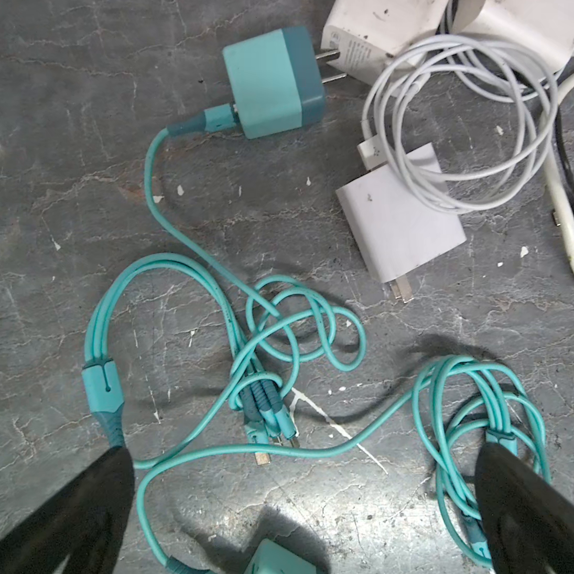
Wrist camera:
Where is the teal plug left-right relative to the gripper fingers, and how far, in millimeters?
Answer:
The left-right offset of the teal plug with respect to the end effector is 17 mm to the left.
Quick check: fingertips to the teal plug, along the approach axis, how far, in millimeters?
Answer:
The fingertips would draw level with the teal plug after a forward move of 137 mm.
What is the up/down distance the TCP must travel in the tool frame to align with the teal plug, in millimeters?
Answer:
To bring the jaws onto the teal plug vertically in the wrist view, the gripper should travel 85 mm up.
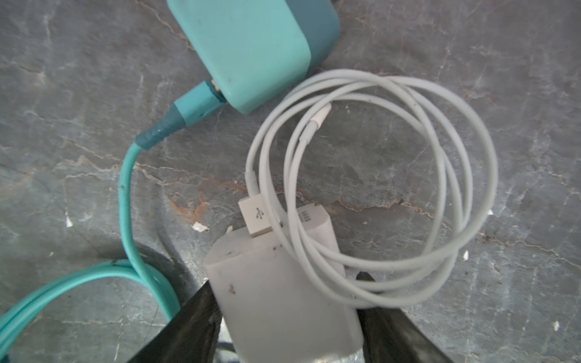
Where is the teal block adapter at pixel (251, 50) left-right relative to the gripper fingers, and how far, in millimeters?
Answer:
The left-right offset of the teal block adapter at pixel (251, 50) with respect to the end effector is 13 mm to the left.
Quick check: fingertips to the teal block adapter at pixel (251, 50), along the approach axis, how far, in millimeters?
Answer:
The fingertips would draw level with the teal block adapter at pixel (251, 50) after a forward move of 18 mm.
What is the up/down distance the TCP must travel in the tool frame to align with the teal block adapter at pixel (251, 50), in millimeters?
Answer:
To bring the jaws onto the teal block adapter at pixel (251, 50) vertically in the wrist view, the gripper should travel 92 mm up.
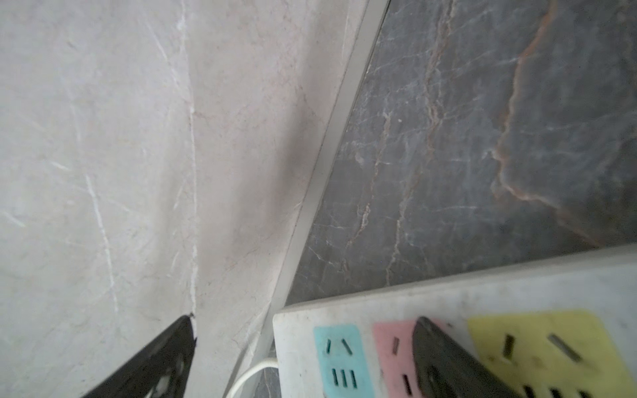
Where is the power strip at pixel (448, 300) left-right relative to the gripper fingers, and how far, in millimeters?
Answer:
The left-right offset of the power strip at pixel (448, 300) with respect to the end effector is 58 mm to the right.
What is the up/down distance the TCP must travel in the tool frame to align with the power strip at pixel (448, 300), in millimeters?
Answer:
To bring the jaws onto the power strip at pixel (448, 300) vertically in the wrist view, the gripper should travel 12 mm up.
